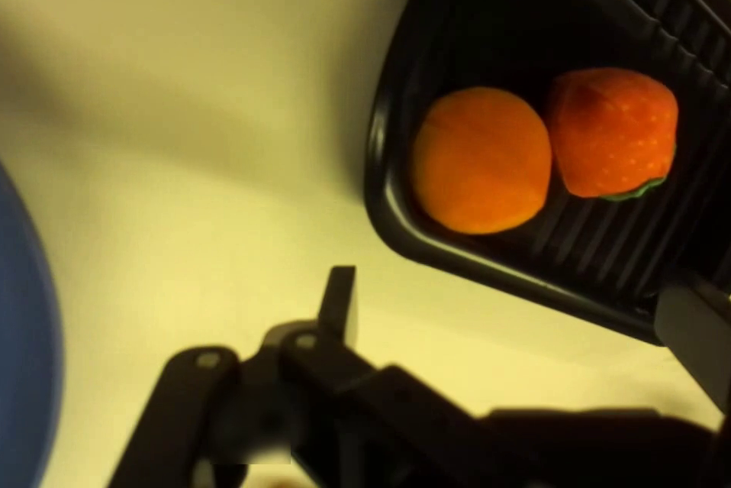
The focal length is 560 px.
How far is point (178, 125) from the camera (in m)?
0.18
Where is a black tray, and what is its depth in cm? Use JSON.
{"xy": [639, 244], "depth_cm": 30.2}
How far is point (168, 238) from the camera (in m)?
0.19
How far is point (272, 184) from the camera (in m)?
0.20
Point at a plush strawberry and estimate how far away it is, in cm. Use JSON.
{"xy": [616, 132], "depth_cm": 20.8}
